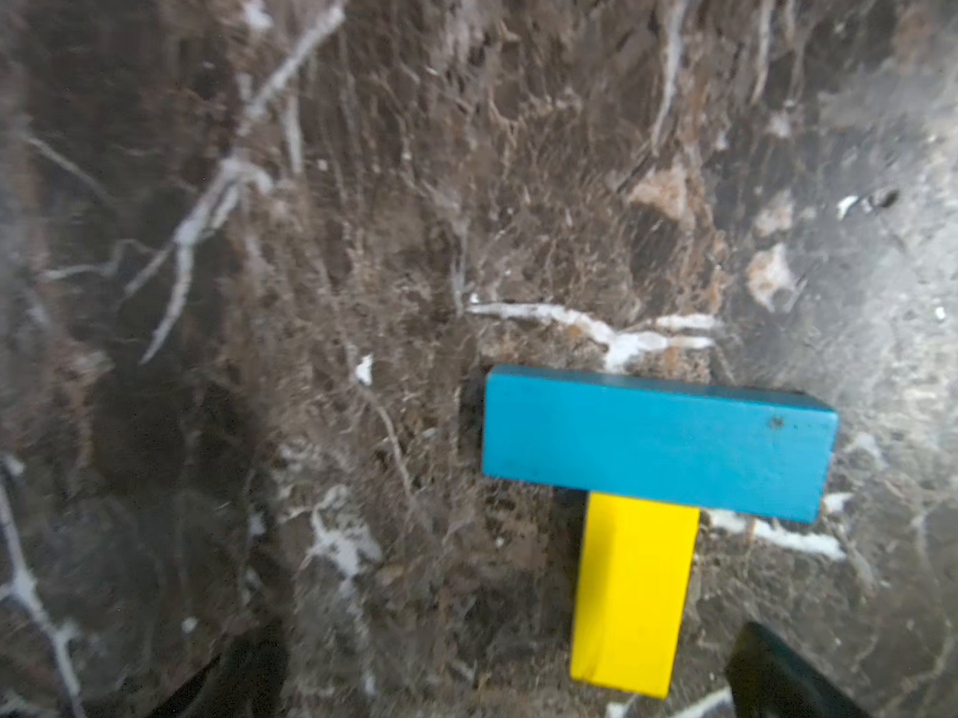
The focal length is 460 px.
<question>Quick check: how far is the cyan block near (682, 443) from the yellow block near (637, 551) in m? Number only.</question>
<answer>0.033</answer>
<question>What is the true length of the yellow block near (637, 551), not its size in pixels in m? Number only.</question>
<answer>0.059</answer>
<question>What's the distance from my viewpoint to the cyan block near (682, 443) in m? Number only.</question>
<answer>0.122</answer>
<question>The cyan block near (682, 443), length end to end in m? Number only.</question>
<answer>0.090</answer>
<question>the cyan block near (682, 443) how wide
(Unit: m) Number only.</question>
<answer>0.031</answer>
